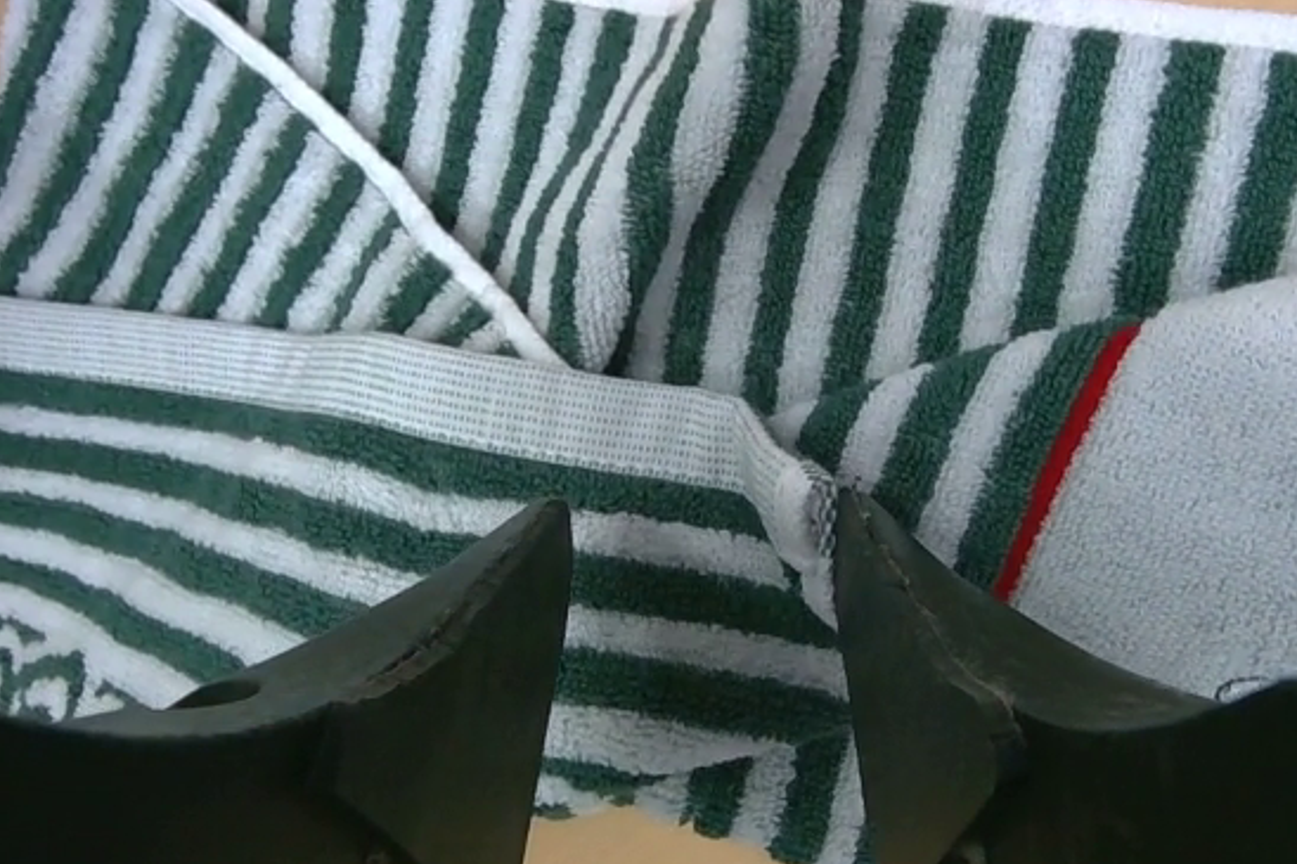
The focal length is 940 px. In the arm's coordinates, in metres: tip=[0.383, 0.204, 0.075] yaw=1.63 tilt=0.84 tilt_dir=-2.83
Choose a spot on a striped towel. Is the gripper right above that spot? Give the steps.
Striped towel: pixel (384, 240)
Where the gripper would land: (730, 496)
Gap right in the picture ~ -0.081 m
Gap up in the picture ~ 0.050 m
Picture right, in the arm's axes = (cos(yaw), sin(yaw)) = (cos(1.63), sin(1.63)) = (-0.059, 0.998)
Picture up, in the arm's axes = (-sin(yaw), cos(yaw)) = (-0.998, -0.059)
Move = gap right * picture right + gap up * picture up = -0.081 * (-0.059, 0.998) + 0.050 * (-0.998, -0.059) = (-0.045, -0.084) m
Target = tip + move = (0.383, 0.204) + (-0.045, -0.084) = (0.338, 0.120) m
Distance to move = sqrt((-0.045)**2 + (-0.084)**2) = 0.095 m
Lined up (within 0.02 m)? 0.095 >= 0.02, so no
